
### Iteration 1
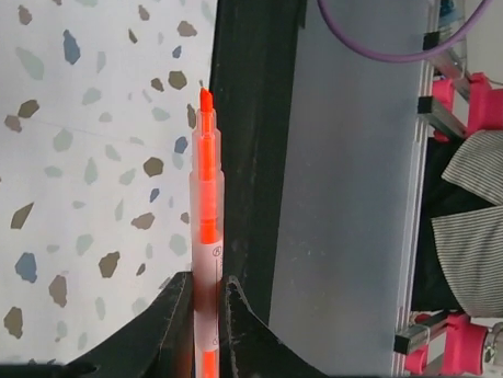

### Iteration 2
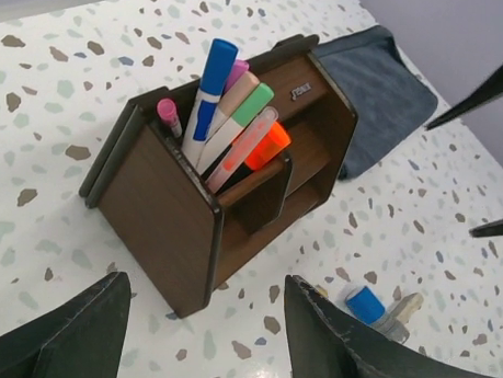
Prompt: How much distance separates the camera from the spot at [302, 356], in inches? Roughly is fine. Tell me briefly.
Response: 4 inches or so.

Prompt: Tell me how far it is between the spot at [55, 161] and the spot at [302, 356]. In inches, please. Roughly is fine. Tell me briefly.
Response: ~12 inches

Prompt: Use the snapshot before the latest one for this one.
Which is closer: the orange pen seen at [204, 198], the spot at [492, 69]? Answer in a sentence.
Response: I'd say the orange pen seen at [204, 198].

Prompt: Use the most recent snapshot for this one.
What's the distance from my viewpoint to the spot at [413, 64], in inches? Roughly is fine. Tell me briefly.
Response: 31 inches, roughly.

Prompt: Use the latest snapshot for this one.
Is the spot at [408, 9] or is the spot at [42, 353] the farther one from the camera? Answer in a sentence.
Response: The spot at [408, 9] is further.

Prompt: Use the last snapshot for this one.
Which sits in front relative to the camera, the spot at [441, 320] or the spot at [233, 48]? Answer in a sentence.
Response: The spot at [233, 48] is closer to the camera.

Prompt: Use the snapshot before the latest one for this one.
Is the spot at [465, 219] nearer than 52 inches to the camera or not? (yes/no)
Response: yes

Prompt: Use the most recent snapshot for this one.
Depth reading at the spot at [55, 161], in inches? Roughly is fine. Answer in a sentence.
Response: It's 14 inches away.

